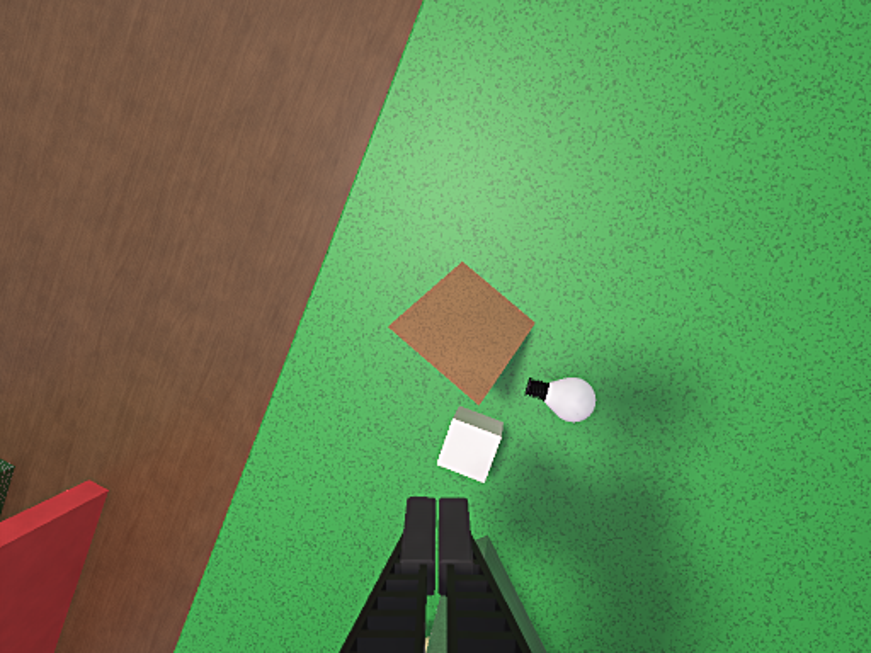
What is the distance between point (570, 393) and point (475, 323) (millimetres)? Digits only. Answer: 79
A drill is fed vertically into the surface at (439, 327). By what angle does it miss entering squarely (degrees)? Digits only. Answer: 61
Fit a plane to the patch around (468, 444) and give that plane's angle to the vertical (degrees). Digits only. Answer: 90
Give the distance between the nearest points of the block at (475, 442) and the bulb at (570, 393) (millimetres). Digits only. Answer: 29
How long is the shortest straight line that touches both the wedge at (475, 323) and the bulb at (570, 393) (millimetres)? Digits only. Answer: 21
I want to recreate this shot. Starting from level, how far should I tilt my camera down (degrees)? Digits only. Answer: 79
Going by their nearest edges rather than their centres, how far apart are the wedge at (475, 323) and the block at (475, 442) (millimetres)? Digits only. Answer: 30
